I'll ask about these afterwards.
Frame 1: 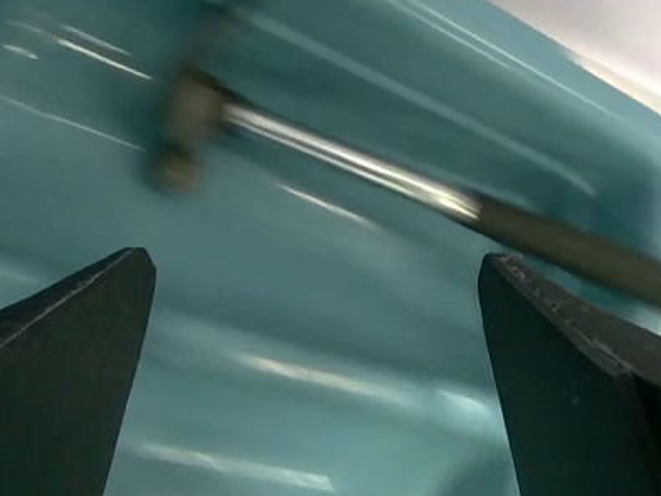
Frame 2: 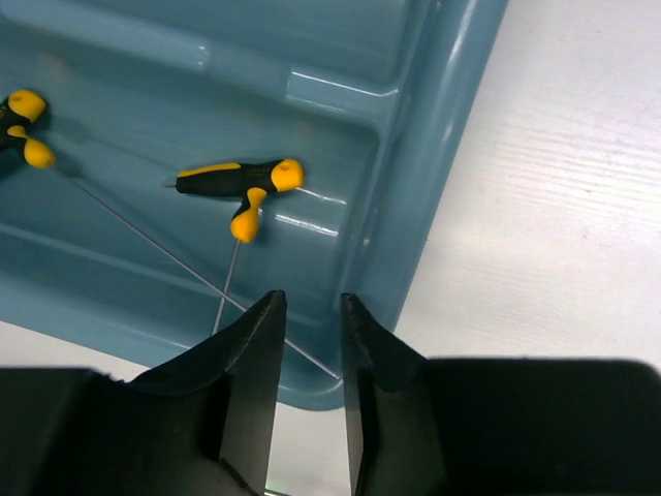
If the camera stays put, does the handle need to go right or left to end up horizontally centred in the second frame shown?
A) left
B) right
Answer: B
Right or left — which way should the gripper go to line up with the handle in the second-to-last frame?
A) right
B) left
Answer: A
